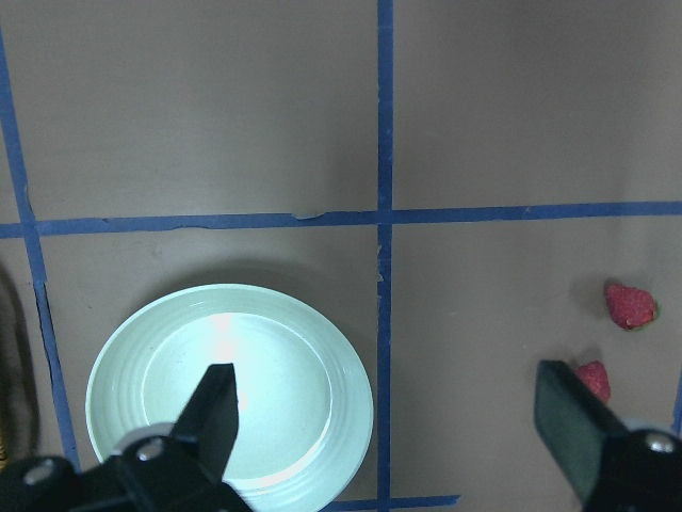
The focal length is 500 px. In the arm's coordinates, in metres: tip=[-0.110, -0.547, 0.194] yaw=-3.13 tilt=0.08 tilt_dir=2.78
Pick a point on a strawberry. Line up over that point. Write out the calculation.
Strawberry: pixel (633, 308)
Spot straight below the gripper: (351, 245)
Error right in the picture ≈ 0.194 m
Error up in the picture ≈ -0.045 m
Picture right, in the arm's axes = (cos(yaw), sin(yaw)) = (cos(-3.13), sin(-3.13)) = (-1.000, -0.012)
Picture up, in the arm's axes = (-sin(yaw), cos(yaw)) = (0.012, -1.000)
Move = error right × picture right + error up × picture up = 0.194 × (-1.000, -0.012) + (-0.045) × (0.012, -1.000) = (-0.195, 0.043) m
Target = tip + move = (-0.110, -0.547) + (-0.195, 0.043) = (-0.305, -0.504) m
Distance to move = √((-0.195)² + 0.043²) = 0.200 m
Lined up already (within 0.02 m)? 0.200 ≥ 0.02, so no
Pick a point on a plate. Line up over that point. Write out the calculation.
Plate: pixel (304, 394)
Spot straight below the gripper: (351, 245)
Error right in the picture ≈ -0.037 m
Error up in the picture ≈ -0.110 m
Picture right, in the arm's axes = (cos(yaw), sin(yaw)) = (cos(-3.13), sin(-3.13)) = (-1.000, -0.012)
Picture up, in the arm's axes = (-sin(yaw), cos(yaw)) = (0.012, -1.000)
Move = error right × picture right + error up × picture up = -0.037 × (-1.000, -0.012) + (-0.110) × (0.012, -1.000) = (0.036, 0.110) m
Target = tip + move = (-0.110, -0.547) + (0.036, 0.110) = (-0.074, -0.437) m
Distance to move = √(0.036² + 0.110²) = 0.116 m
Lined up already (within 0.02 m)? 0.116 ≥ 0.02, so no
